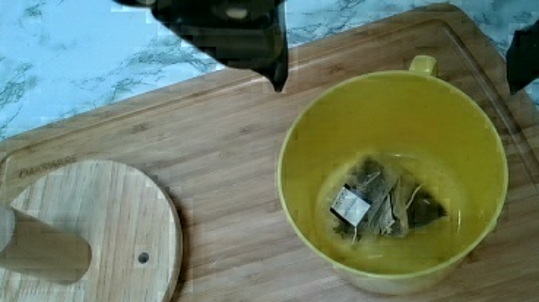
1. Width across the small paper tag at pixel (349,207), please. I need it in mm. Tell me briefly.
The small paper tag at pixel (349,207) has a width of 19 mm.
